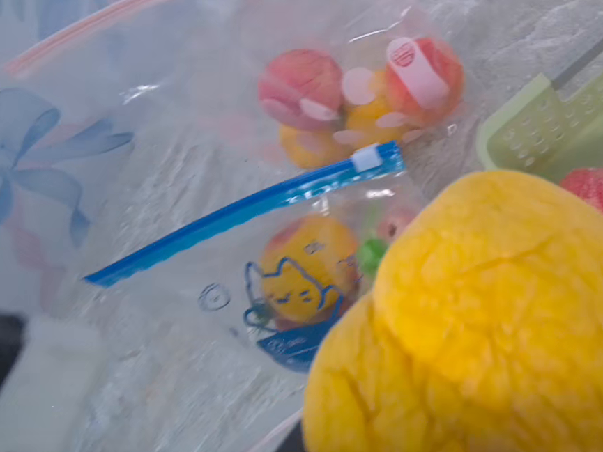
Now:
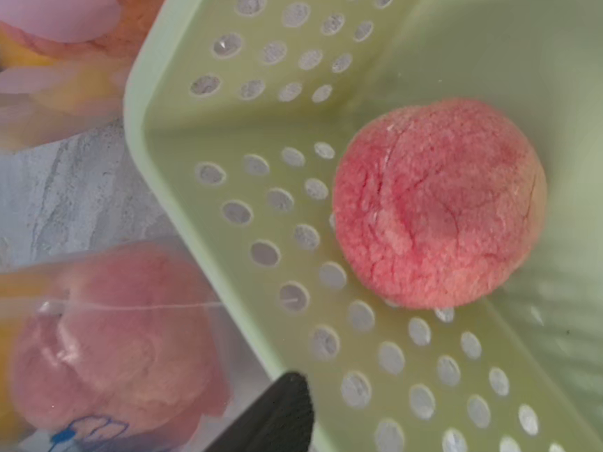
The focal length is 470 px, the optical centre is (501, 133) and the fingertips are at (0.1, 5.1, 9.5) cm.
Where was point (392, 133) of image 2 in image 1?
[593, 170]
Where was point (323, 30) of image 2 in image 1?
[551, 127]
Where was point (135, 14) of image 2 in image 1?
[447, 103]
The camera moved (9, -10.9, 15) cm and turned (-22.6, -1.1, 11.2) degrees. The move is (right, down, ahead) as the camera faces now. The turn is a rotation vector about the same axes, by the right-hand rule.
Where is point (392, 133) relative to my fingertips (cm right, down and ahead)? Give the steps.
Match in image 1: (593, 170)
Lens distortion: small
Without the rotation = (593, 170) rotated by (22.6, 1.1, -11.2) degrees = (595, -41)
Shift in x = 595 - 392 = 203 px
Pixels from centre = 595 - 501 = 94 px
Depth = (focal length × move right - pixels from centre × move ahead) / shift = (470 × 9 - 94 × 15) / 203 = (4230 - 1410) / 203 = 2820 / 203 = 13.9 cm
Right of the camera = (x - centre x) × depth / focal length = (392 - 501) × 13.9 / 470 = -3.2 cm
Down from the camera = (y - centre y) × depth / focal length = (133 - 133) × 13.9 / 470 = 0.0 cm
From the fingertips = (right, down, depth) - fingertips = (-3.2, 0.0, 13.9) - (0.1, 5.1, 9.5) = (-3.3, -5.1, 4.4) cm
Would the fingertips close on that exact spot? no
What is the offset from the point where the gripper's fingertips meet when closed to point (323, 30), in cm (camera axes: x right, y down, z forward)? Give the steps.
Match in image 1: (551, 127)
Lens distortion: small
Without the rotation = (551, 127) rotated by (22.6, 1.1, -11.2) degrees = (544, -81)
Shift in x = 544 - 323 = 221 px
Pixels from centre = 544 - 501 = 43 px
Depth = (focal length × move right - pixels from centre × move ahead) / shift = (470 × 9 - 43 × 15) / 221 = (4230 - 645) / 221 = 3585 / 221 = 16.2 cm
Right of the camera ≈ -6.1 cm
Down from the camera ≈ -3.3 cm
From the fingertips = (right, down, depth) - fingertips = (-6.1, -3.3, 16.2) - (0.1, 5.1, 9.5) = (-6.2, -8.4, 6.7) cm
Would the fingertips close on that exact spot? no
